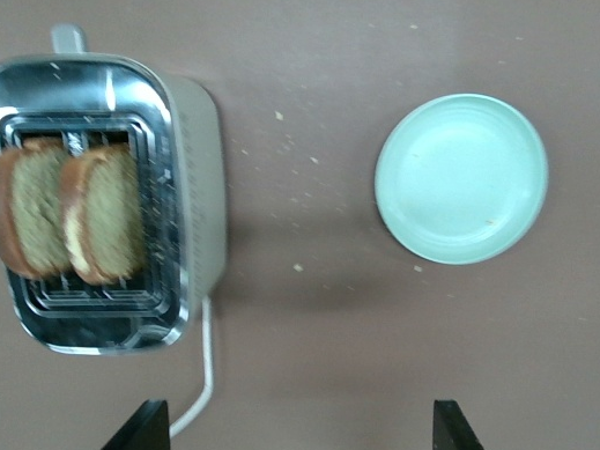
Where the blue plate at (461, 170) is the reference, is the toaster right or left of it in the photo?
left
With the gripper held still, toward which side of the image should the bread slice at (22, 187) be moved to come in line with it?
right
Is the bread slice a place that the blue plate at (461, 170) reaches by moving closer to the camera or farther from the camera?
closer
